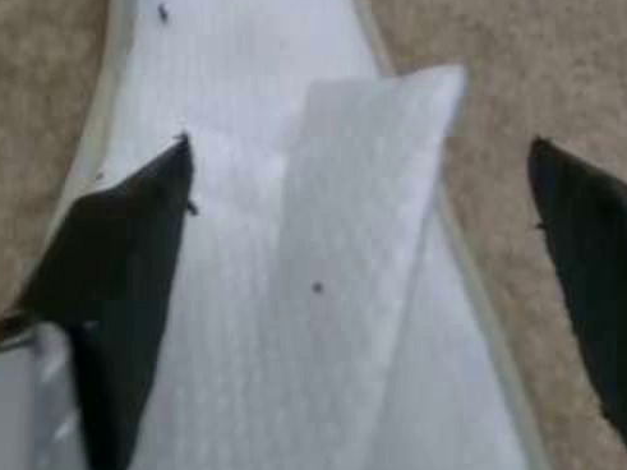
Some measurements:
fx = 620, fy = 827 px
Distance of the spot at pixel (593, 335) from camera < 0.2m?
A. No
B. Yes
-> B.
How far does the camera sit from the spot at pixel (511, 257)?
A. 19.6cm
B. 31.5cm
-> A.
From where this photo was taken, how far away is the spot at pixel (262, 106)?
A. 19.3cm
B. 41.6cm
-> A.
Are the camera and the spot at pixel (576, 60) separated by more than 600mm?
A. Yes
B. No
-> B.
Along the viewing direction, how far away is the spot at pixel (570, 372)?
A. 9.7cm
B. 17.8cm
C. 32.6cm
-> B.
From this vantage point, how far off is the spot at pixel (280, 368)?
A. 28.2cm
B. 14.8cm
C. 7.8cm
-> B.
